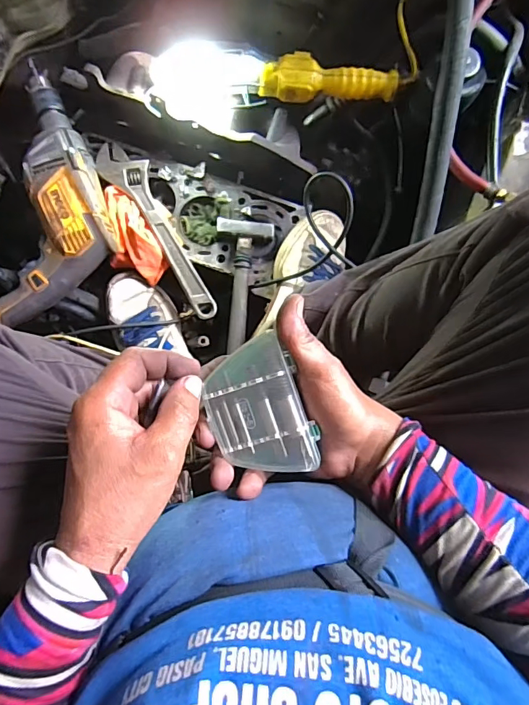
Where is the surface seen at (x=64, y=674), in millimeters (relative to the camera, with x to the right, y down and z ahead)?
(-107, 172, 239)

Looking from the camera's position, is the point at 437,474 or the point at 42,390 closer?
the point at 437,474

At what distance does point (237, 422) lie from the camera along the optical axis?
326mm

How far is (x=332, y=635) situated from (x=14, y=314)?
0.548 m

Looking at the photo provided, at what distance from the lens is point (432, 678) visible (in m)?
0.214

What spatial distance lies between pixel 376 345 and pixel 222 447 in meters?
0.191

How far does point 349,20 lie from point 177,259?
448mm

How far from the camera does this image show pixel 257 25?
2.397ft

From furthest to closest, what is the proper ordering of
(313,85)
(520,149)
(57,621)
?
(313,85) > (520,149) > (57,621)

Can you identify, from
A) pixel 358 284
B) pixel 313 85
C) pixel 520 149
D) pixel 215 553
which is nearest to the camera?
pixel 215 553

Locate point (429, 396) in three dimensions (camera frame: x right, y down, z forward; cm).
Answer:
(11.9, 3.2, 32.4)

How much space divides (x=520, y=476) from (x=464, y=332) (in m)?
0.104

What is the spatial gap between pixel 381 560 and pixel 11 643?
211mm

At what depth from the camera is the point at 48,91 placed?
2.029ft

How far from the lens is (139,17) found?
73.0cm

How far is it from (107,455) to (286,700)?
0.485 feet

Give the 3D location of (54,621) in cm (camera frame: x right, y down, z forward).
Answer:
(-10.9, 14.0, 23.3)

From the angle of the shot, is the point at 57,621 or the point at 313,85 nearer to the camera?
the point at 57,621

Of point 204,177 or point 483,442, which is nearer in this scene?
point 483,442

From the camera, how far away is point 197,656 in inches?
8.50

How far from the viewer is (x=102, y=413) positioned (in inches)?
10.21

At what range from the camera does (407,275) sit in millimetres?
384

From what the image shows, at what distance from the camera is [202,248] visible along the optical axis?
0.659 metres
